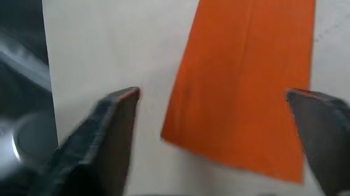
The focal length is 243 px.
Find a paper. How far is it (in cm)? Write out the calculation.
Pixel: (247, 73)
Opposite edges: (180, 66), (309, 75)
Apparent span = √((309 − 180)² + (75 − 66)²) = 129 px
Physical span ≈ 7.2 cm
Distance from the camera = focal length × physical span ÷ apparent span = 243 × 7.2 ÷ 129 = 13.6 cm
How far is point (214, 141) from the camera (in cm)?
12.0
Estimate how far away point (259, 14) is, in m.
0.15
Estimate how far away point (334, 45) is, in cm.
12.9
